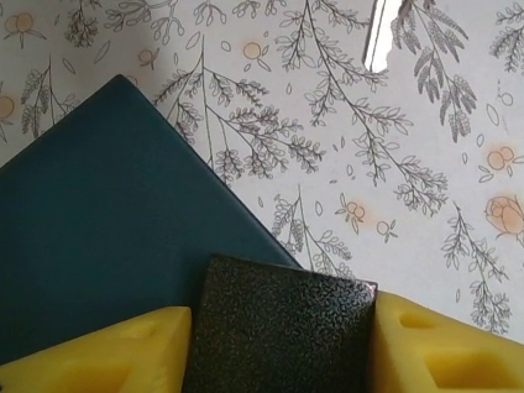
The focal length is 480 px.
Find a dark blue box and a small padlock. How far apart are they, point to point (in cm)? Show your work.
Dark blue box: pixel (51, 223), depth ≈ 10.3 cm
Small padlock: pixel (279, 328), depth ≈ 8.4 cm
Difference across the image ≈ 5.1 cm
Depth difference = 10.3 − 8.4 = 1.9 cm
Distance = √(difference across the image² + depth difference²) = √(5.1² + 1.9²) = 5.4 cm
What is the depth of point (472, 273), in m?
0.22
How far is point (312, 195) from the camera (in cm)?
22.7
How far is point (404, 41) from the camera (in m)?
0.24
